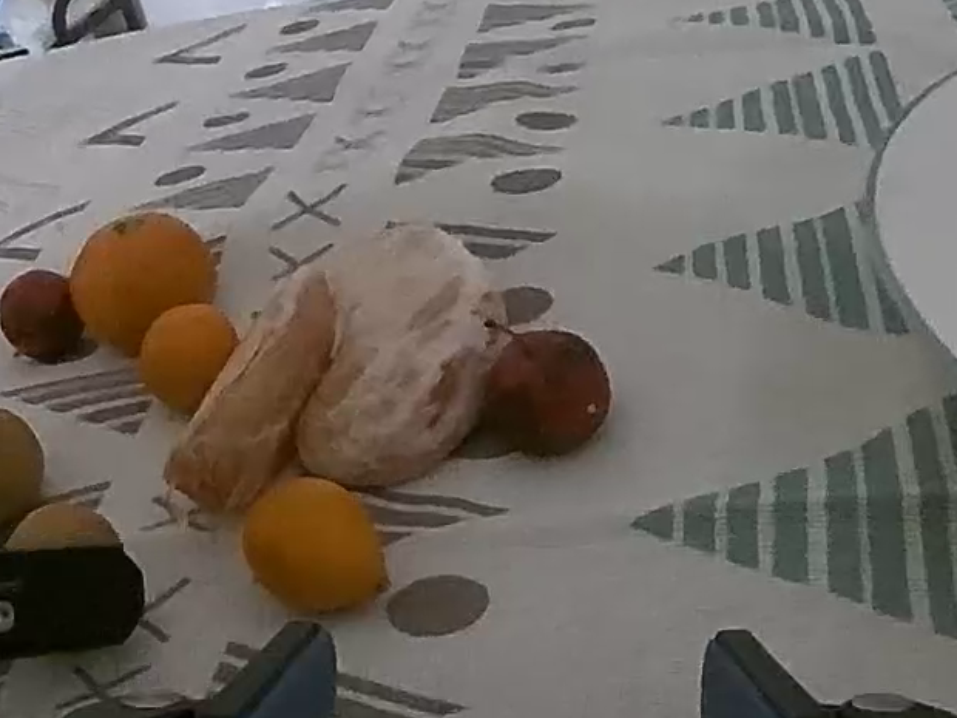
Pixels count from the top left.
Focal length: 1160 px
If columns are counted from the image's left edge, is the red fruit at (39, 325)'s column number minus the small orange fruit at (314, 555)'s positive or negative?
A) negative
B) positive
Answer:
A)
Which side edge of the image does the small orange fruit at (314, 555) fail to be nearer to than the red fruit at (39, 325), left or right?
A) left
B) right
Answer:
A)
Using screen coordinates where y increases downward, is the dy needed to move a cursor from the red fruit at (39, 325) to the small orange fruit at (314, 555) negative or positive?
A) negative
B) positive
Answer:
B)
